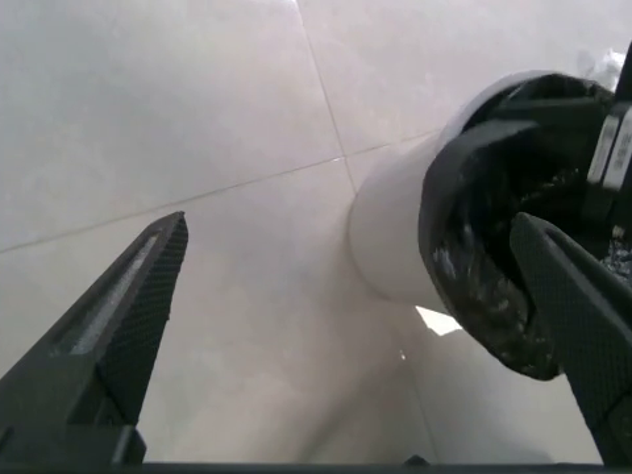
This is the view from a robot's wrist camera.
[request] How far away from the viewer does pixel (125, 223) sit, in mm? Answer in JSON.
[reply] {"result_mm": 473}
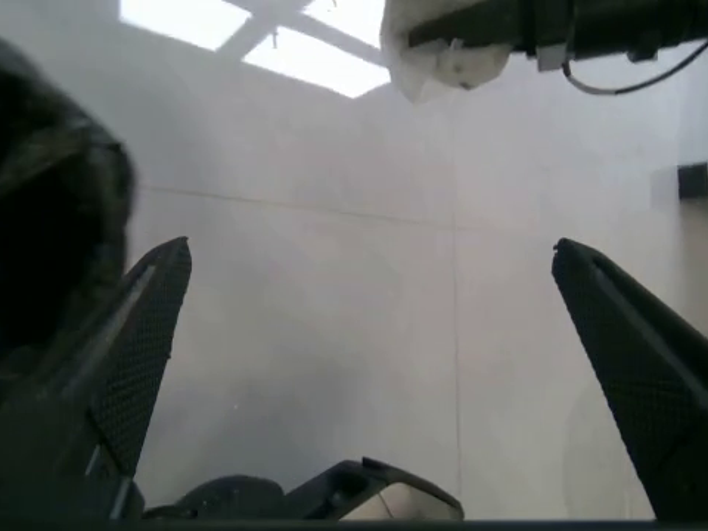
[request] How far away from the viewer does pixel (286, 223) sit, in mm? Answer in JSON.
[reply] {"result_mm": 651}
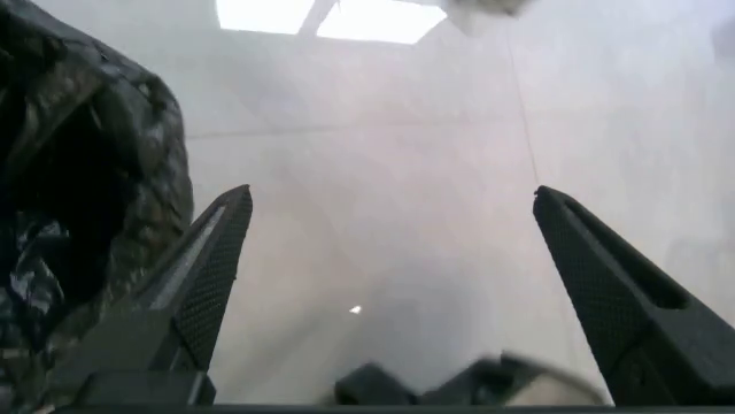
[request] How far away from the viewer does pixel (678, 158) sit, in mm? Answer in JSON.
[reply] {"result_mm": 837}
